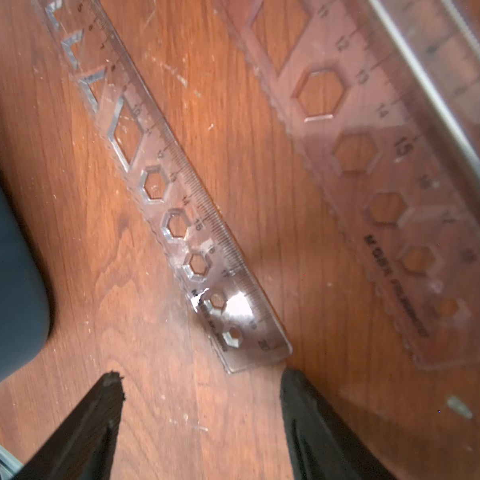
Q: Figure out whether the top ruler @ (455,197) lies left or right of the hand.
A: right
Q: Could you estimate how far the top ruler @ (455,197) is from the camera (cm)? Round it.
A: 6 centimeters
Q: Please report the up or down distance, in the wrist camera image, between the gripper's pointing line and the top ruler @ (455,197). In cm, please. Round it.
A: 7 centimeters up
